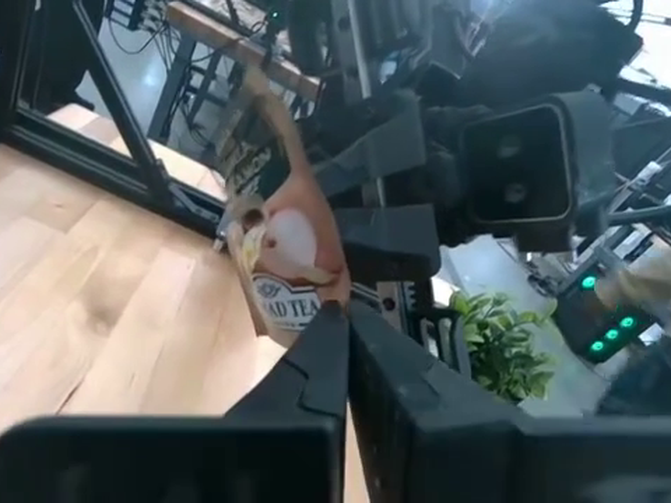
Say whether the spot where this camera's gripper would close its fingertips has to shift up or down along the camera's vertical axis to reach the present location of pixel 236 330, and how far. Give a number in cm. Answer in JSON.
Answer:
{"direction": "down", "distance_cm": 6.8}

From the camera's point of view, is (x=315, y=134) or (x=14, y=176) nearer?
(x=315, y=134)

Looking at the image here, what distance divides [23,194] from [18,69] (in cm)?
14.8

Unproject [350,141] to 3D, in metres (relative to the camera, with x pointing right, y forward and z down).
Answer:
(0.005, 0.185, -0.044)

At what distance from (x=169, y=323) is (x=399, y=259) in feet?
1.090

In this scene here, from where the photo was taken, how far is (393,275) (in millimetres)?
189

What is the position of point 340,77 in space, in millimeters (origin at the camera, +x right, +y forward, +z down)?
(2, 205, -78)

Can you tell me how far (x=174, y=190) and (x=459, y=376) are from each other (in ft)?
1.861

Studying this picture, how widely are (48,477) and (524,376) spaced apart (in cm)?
53.3

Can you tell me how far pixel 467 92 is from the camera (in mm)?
247

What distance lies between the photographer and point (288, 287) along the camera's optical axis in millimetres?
130

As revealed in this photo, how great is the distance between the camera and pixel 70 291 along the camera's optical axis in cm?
40.7

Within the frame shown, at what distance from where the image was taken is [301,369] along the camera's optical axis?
0.230 ft

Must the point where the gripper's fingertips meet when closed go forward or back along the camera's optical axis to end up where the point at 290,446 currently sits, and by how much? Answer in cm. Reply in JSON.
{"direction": "back", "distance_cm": 7.5}

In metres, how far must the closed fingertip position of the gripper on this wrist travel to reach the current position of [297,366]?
0.039

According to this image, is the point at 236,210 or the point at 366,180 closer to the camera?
the point at 236,210

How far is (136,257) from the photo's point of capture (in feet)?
1.609

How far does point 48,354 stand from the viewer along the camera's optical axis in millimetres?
349

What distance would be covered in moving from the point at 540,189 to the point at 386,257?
0.070m

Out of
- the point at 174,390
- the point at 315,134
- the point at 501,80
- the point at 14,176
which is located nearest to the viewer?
the point at 315,134

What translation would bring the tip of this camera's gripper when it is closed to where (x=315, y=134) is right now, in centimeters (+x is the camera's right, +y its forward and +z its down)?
(-0.9, 9.0, -6.9)

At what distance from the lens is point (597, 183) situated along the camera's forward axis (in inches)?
7.55

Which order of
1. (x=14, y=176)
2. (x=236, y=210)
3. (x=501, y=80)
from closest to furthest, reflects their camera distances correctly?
(x=236, y=210), (x=501, y=80), (x=14, y=176)

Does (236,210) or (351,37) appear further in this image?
(351,37)

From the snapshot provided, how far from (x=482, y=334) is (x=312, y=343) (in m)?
0.477

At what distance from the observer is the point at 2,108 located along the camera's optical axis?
0.498m

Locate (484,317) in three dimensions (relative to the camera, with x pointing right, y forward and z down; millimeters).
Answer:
(167, 534, 75)
